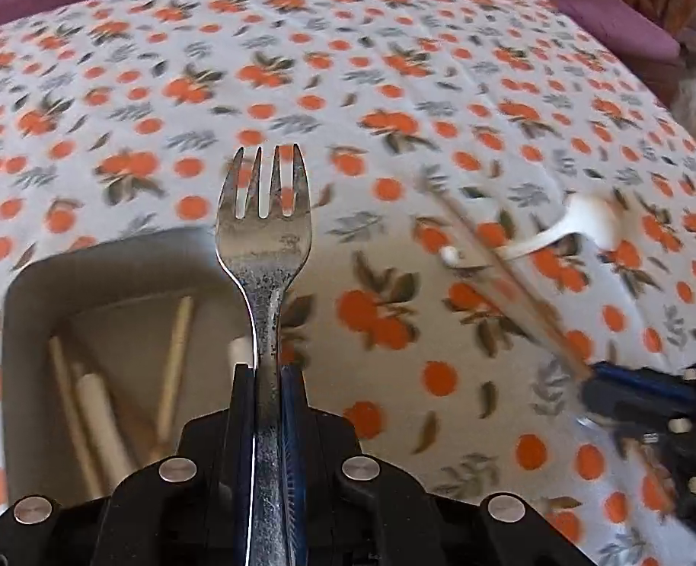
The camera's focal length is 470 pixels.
How far apart, point to point, are pixel 89,441 and the fork located at 266,277? Answer: Somewhere around 14.3 cm.
Does the fork located at 266,277 lie beyond 30 cm of the camera? Return a boolean. Answer: false
Depth ordering question: pixel 516,243 in front of pixel 389,63 relative to the camera? Return a boolean. Answer: true
Distance of pixel 89,441 from the lens? Answer: Approximately 19.9 cm.
Quick one: depth of pixel 482,462? Answer: It's about 22.8 cm away.
Need depth of pixel 648,69 from the camera. Answer: Looks like 93.1 cm.
Can you tell me whether pixel 98,250 or pixel 301,75 is closer to the camera? Answer: Pixel 98,250.
